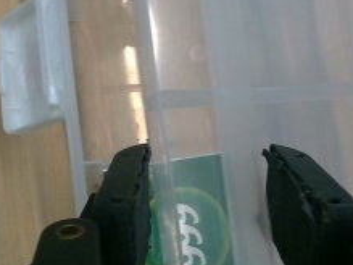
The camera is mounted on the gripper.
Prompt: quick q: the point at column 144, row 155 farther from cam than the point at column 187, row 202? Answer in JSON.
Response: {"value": false}

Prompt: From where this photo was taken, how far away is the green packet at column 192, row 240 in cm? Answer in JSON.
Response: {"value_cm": 12.2}

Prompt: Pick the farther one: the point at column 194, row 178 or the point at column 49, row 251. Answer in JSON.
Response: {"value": "point at column 194, row 178"}

